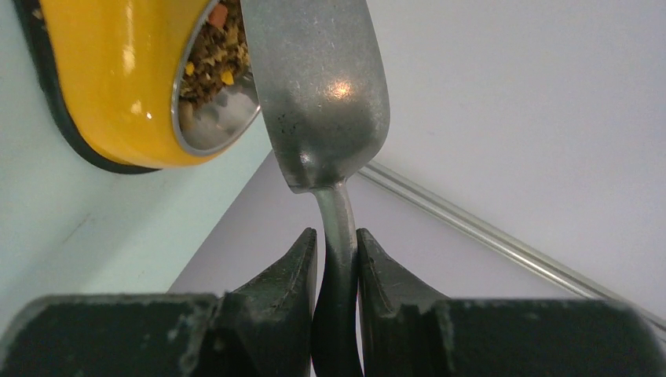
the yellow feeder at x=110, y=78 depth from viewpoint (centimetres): 16
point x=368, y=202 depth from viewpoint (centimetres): 63
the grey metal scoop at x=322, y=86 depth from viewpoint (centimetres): 10
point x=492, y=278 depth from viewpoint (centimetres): 61
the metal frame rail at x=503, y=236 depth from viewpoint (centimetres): 63
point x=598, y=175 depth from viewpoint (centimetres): 43
